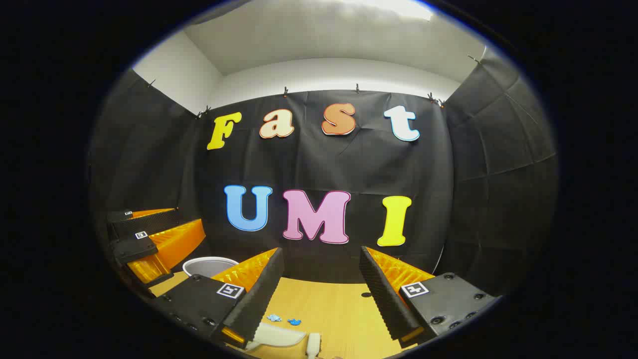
What's the length of the vector from pixel (375, 95) to pixel (206, 221), in centimeters? No need to be exact.
Answer: 149
Pixel (206, 221) — depth, in centimeters? No need to be exact.
Answer: 85
What distance separates pixel (251, 205) from the camera, in centimeters? No need to be exact.
Answer: 82
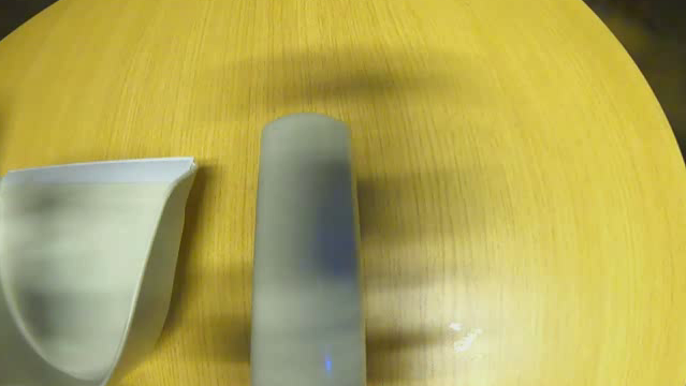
What's the length of the vector from pixel (244, 309) to pixel (578, 130), in centimeters? No need to be exact.
Answer: 24
Pixel (450, 133) — depth, in centimeters? No need to be exact.
Answer: 19
What distance separates pixel (578, 130) from the camera, in centimeters? No need to be exact.
Answer: 18
